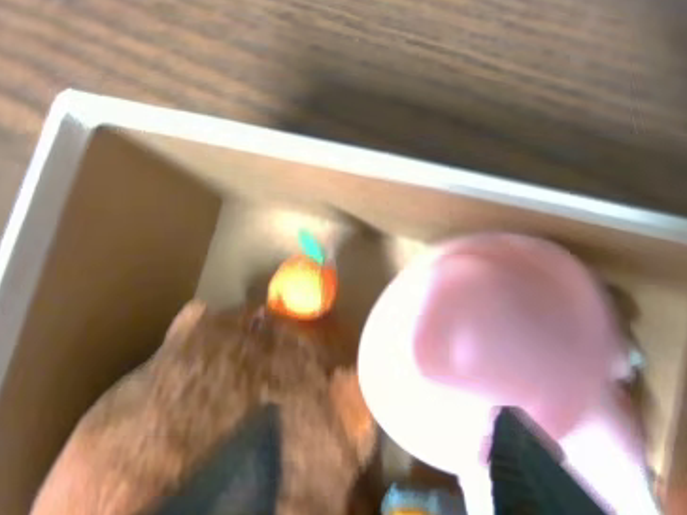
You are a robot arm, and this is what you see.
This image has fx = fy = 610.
### How far does the TCP still need to travel forward to reach the level of the orange ball? (Unit: inches)
3.5 inches

### The orange ball: left or right of the hand?
left

